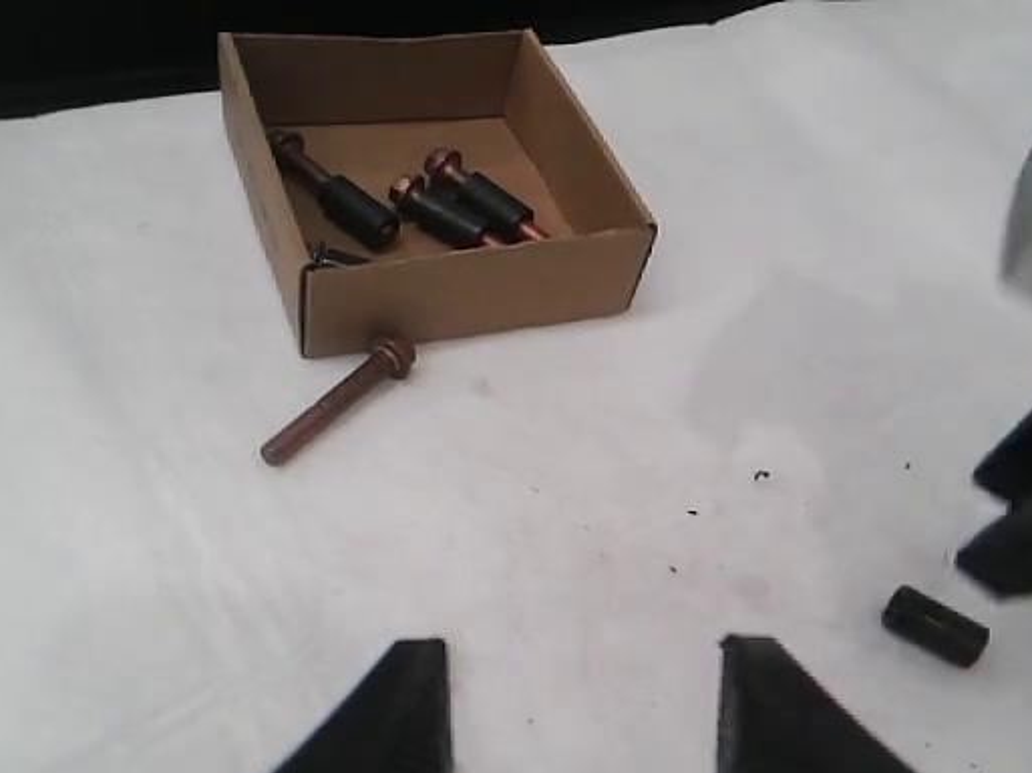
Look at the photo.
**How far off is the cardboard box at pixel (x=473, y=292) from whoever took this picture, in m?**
0.396 m

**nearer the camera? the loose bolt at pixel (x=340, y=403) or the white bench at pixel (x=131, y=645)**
the white bench

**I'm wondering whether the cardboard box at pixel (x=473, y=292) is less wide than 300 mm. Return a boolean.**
true

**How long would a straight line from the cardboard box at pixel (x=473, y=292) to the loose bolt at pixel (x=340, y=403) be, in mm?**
69 mm

